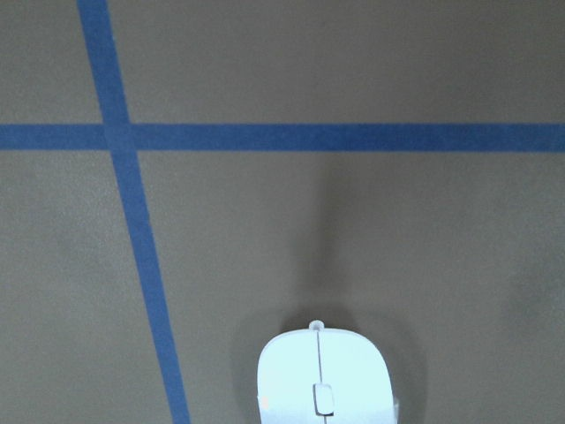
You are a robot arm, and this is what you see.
Along the viewing direction, how far away is pixel (58, 16) in centimeters? -> 13.6 cm, roughly.
Which is the more faraway one, pixel (348, 329) or pixel (187, 184)? -> Pixel (348, 329), I'd say.
How far away from the viewer does pixel (16, 333) sit in centimeters? -> Roughly 20.9 cm from the viewpoint.
Compute the depth of pixel (320, 374) in camera coordinates. Report lengths in centimeters. -> Roughly 17.1 cm from the viewpoint.
Which one is more distant from the lens: pixel (302, 152) or pixel (234, 286)? -> Farther: pixel (234, 286)
Using depth, how far is pixel (187, 184) from pixel (234, 286) in centimeters? -> About 5.1 cm, straight-line.
If you measured straight from pixel (320, 374) to pixel (16, 333) with a ruler, what would you get in centimeters? -> Roughly 15.7 cm.
